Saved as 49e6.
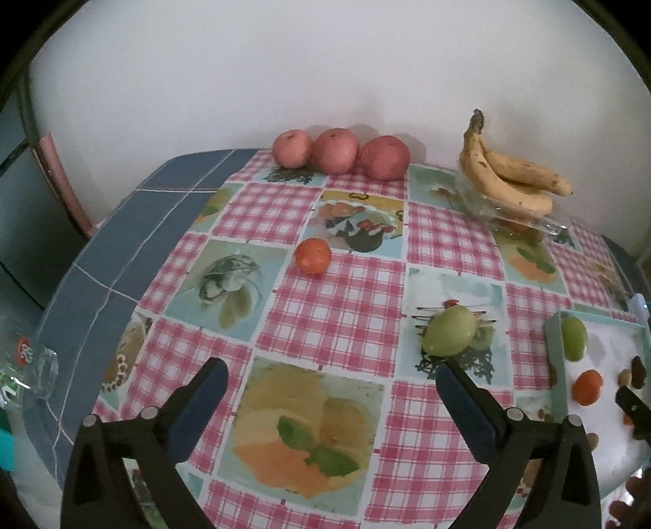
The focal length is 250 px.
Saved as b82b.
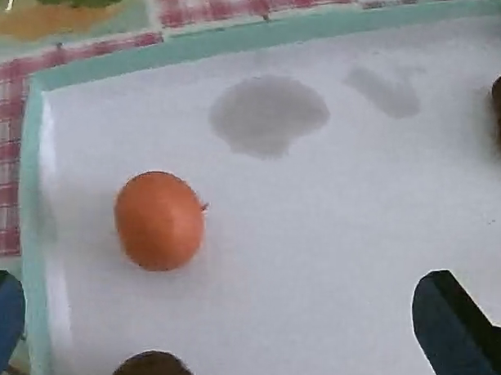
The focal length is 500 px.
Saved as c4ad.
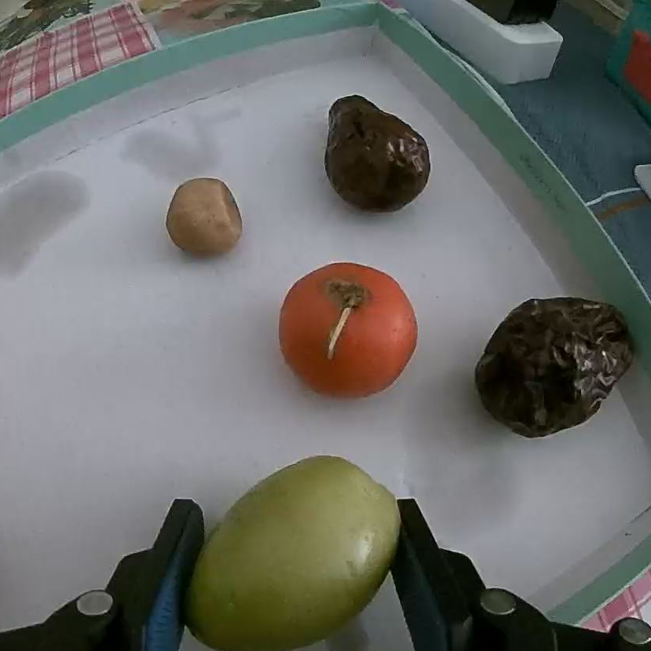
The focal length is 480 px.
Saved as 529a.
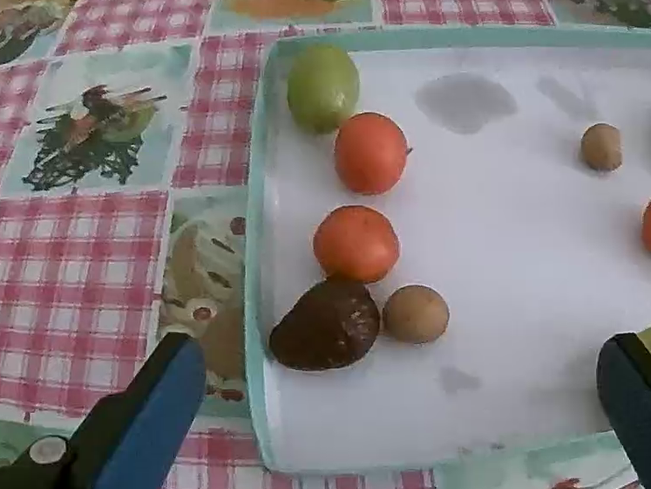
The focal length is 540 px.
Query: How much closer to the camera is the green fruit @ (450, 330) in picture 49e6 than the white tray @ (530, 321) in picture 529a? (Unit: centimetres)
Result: 4.9 cm
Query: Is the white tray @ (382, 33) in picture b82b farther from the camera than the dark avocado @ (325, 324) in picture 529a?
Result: Yes
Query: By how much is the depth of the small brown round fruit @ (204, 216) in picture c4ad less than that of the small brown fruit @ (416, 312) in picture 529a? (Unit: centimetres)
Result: 7.5 cm
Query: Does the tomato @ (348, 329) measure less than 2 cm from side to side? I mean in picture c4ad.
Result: No
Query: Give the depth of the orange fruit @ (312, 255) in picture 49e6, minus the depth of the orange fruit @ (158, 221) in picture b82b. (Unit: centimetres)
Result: 5.4 cm
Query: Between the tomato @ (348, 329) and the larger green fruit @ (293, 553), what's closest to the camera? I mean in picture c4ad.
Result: The larger green fruit
